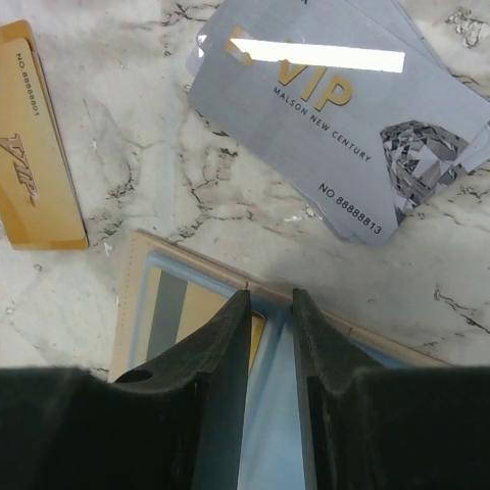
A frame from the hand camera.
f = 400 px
(1) Reading the image from its left edge, does the pale VIP card at pixel x=245, y=91 come later than the gold-orange card at pixel x=4, y=104?
Solution: Yes
(2) A lid slides in horizontally and hides the gold-orange card at pixel x=4, y=104 only after hiding the pale VIP card at pixel x=245, y=91. From which side of the image does it enter: right or left?
Solution: Right
